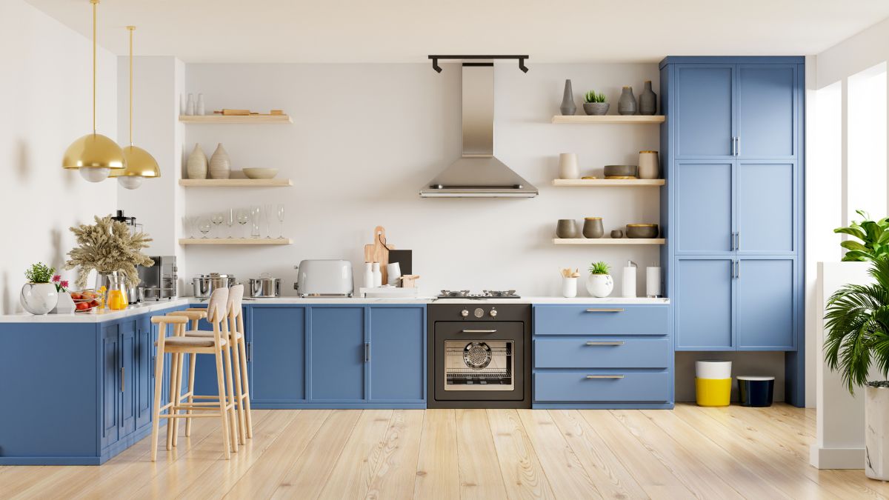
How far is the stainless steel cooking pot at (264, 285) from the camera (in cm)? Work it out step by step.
Endpoints: (248, 286), (280, 286)
Actual span ≈ 23.9 cm
Span in the image = 280 − 248 = 32 px
Focal length ≈ 780 px
Distance from the camera = focal length × actual span ÷ span in the image = 780 × 23.9 ÷ 32 = 582.6 cm
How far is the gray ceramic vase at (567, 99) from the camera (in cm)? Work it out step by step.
Endpoints: (568, 79), (568, 115)
Actual span ≈ 27.9 cm
Span in the image = 115 − 79 = 36 px
Distance from the camera = focal length × actual span ÷ span in the image = 780 × 27.9 ÷ 36 = 604.5 cm
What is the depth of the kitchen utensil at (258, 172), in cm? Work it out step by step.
Endpoints: (243, 172), (277, 172)
Actual span ≈ 25.9 cm
Span in the image = 277 − 243 = 34 px
Distance from the camera = focal length × actual span ÷ span in the image = 780 × 25.9 ÷ 34 = 594.2 cm
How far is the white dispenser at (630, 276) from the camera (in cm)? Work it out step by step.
Endpoints: (629, 260), (629, 298)
Actual span ≈ 28.6 cm
Span in the image = 298 − 260 = 38 px
Distance from the camera = focal length × actual span ÷ span in the image = 780 × 28.6 ÷ 38 = 587.1 cm
